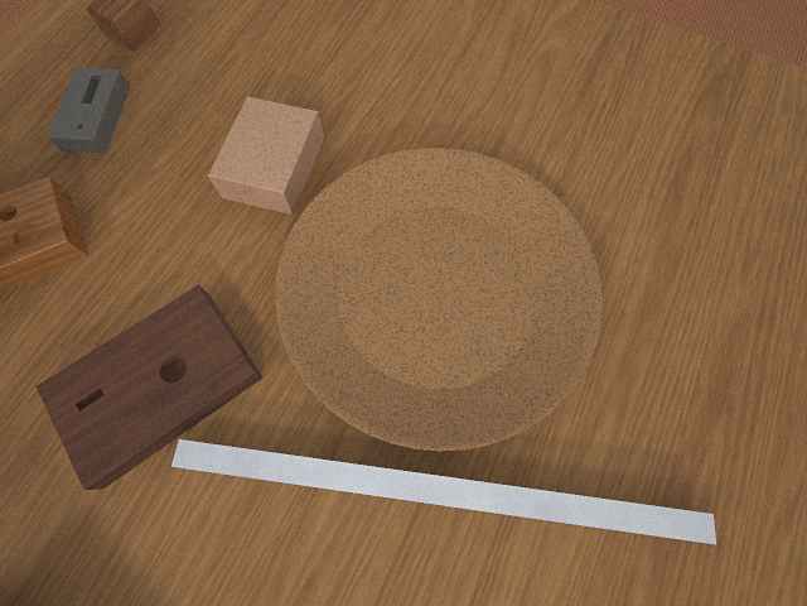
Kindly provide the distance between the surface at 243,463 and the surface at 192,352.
about 6.7 cm

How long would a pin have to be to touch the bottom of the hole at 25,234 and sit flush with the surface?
about 0.3 cm

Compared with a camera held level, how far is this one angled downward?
about 69°

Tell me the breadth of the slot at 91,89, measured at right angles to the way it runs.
about 0.7 cm

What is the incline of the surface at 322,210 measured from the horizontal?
about 30°

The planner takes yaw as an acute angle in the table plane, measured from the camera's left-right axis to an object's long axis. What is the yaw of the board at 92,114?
about 86°

